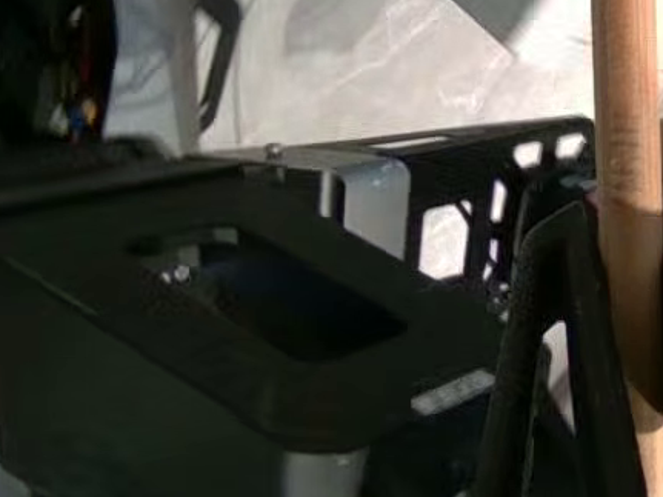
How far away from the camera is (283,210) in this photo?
50.5cm

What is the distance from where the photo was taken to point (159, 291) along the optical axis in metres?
0.430

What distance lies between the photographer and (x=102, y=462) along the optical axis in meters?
0.434

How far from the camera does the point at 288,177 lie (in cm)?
55.0

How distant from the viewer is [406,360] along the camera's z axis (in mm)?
381

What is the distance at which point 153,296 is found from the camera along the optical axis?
0.425 metres

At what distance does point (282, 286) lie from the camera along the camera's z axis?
0.466m
